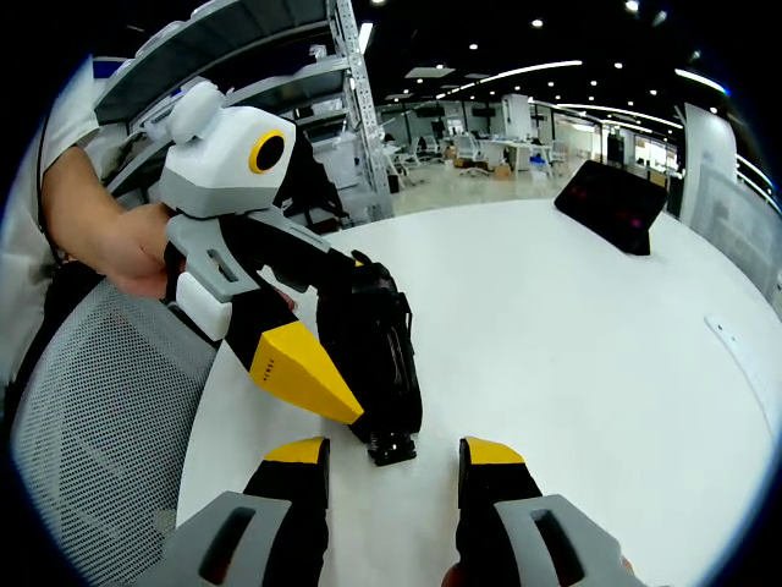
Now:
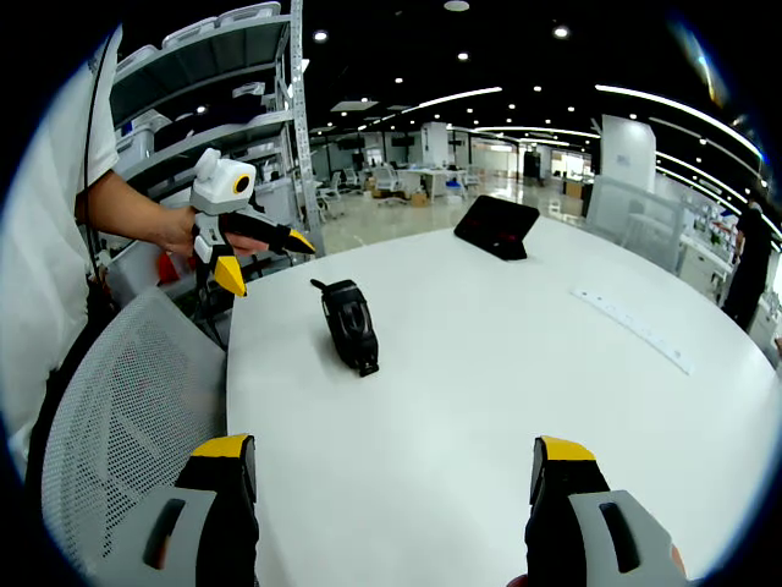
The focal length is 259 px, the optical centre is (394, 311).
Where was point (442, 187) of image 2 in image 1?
[527, 162]
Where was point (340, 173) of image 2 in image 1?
[419, 139]
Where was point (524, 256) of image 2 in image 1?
[649, 252]
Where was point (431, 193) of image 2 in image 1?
[515, 167]
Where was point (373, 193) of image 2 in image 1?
[454, 162]
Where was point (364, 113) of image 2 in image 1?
[441, 80]
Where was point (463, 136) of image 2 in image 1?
[546, 111]
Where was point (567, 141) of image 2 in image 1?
[650, 127]
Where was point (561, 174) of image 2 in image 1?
[644, 162]
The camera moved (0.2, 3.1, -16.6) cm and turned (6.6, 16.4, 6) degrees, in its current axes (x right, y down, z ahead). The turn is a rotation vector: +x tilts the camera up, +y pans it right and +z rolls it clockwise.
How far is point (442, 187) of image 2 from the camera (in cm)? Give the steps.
Same point in image 1: (527, 162)
Lens distortion: too large to triangulate
Depth ≈ 392.5 cm
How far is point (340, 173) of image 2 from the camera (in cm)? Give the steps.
Same point in image 1: (419, 139)
Lens distortion: too large to triangulate
Depth ≈ 459.3 cm
